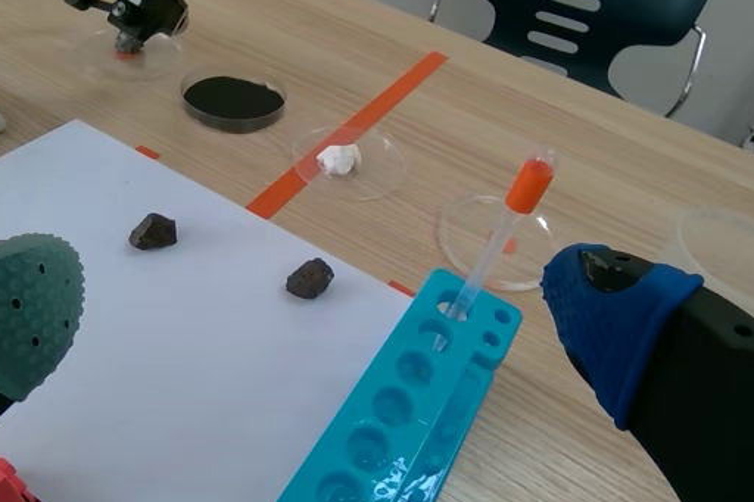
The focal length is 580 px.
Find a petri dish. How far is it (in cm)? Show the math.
Pixel: (377, 174)
Endpoints: (293, 163), (405, 163)
Span in pixels = 405 - 293 = 112 px
Actual span ≈ 9.2 cm
Distance = focal length · actual span / span in pixels = 580 · 9.2 / 112 = 47.6 cm
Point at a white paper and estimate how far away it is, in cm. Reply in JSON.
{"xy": [201, 383], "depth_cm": 31.0}
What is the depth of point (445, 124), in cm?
52.5
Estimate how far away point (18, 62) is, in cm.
48.5
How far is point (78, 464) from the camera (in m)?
0.270
